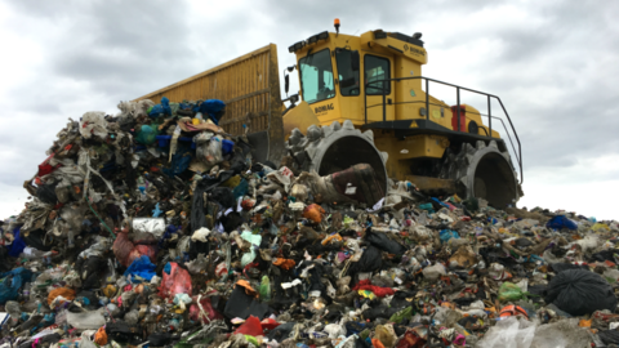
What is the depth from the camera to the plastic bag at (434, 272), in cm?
377.0
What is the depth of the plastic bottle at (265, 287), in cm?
362.7
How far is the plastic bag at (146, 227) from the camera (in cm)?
445.3
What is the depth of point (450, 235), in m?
4.832
